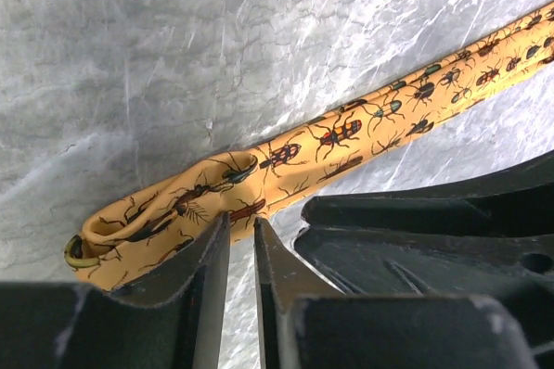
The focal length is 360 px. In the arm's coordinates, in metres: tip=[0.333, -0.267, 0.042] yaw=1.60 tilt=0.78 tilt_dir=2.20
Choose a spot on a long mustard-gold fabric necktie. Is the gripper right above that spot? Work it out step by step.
Long mustard-gold fabric necktie: at (136, 234)
Spot straight below the gripper: (219, 208)
Gap right in the picture: about -0.038 m
Gap up in the picture: about 0.001 m
Picture right, in the arm's axes = (cos(yaw), sin(yaw)) = (cos(1.60), sin(1.60)) = (-0.029, 1.000)
Picture up, in the arm's axes = (-sin(yaw), cos(yaw)) = (-1.000, -0.029)
Move = gap right * picture right + gap up * picture up = -0.038 * (-0.029, 1.000) + 0.001 * (-1.000, -0.029) = (0.000, -0.038) m
Goal = tip + move = (0.333, -0.267) + (0.000, -0.038) = (0.333, -0.305) m
Distance to move = sqrt(0.000^2 + (-0.038)^2) = 0.038 m
Lined up (within 0.02 m)? 0.038 >= 0.02, so no
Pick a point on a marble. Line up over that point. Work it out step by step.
Marble: at (113, 69)
Spot straight below the gripper: (219, 208)
Gap right in the picture: about -0.033 m
Gap up in the picture: about 0.061 m
Picture right, in the arm's axes = (cos(yaw), sin(yaw)) = (cos(1.60), sin(1.60)) = (-0.029, 1.000)
Picture up, in the arm's axes = (-sin(yaw), cos(yaw)) = (-1.000, -0.029)
Move = gap right * picture right + gap up * picture up = -0.033 * (-0.029, 1.000) + 0.061 * (-1.000, -0.029) = (-0.060, -0.035) m
Goal = tip + move = (0.333, -0.267) + (-0.060, -0.035) = (0.273, -0.302) m
Distance to move = sqrt((-0.060)^2 + (-0.035)^2) = 0.069 m
Lined up already (within 0.02 m)? 0.069 >= 0.02, so no
